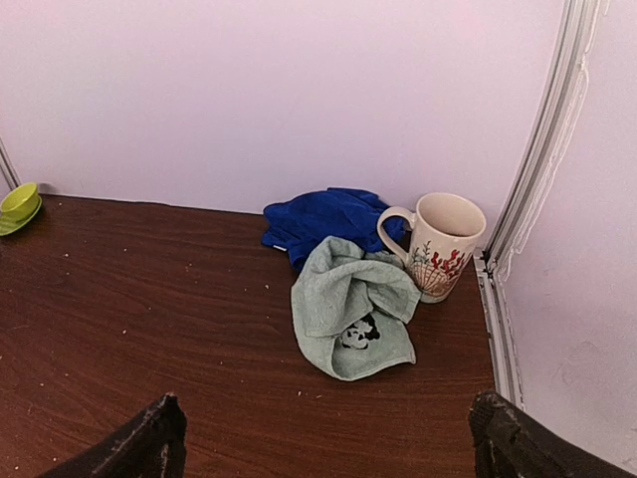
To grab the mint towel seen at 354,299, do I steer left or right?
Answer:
right
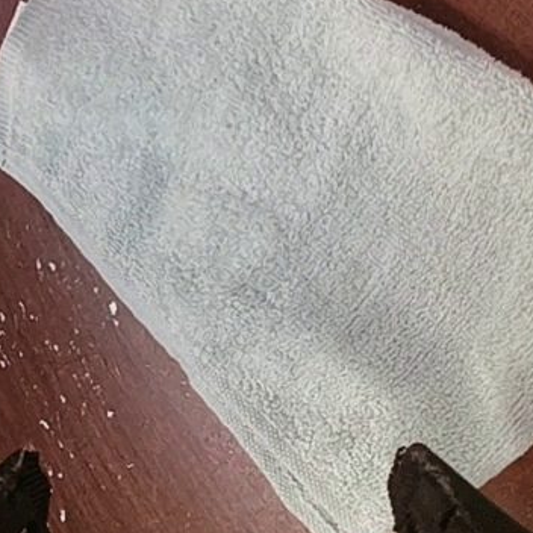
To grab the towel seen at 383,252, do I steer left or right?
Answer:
right
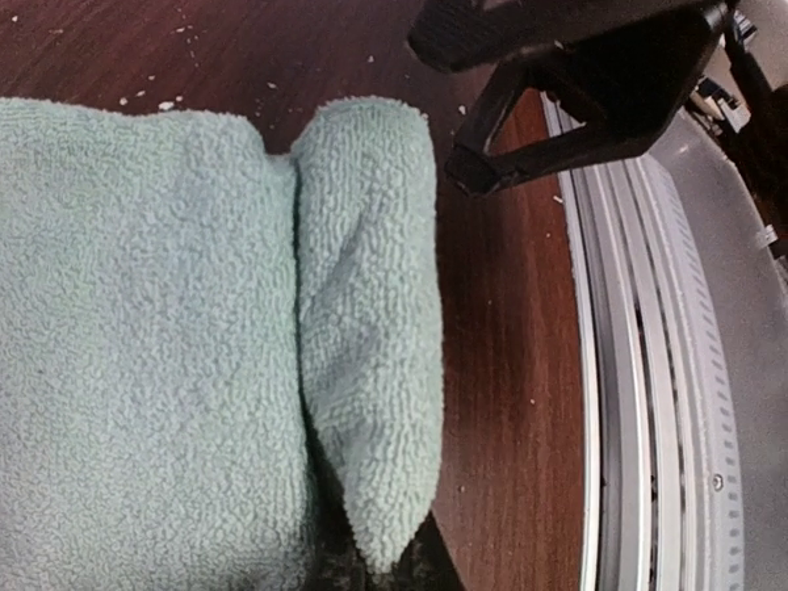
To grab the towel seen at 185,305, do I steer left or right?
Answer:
left
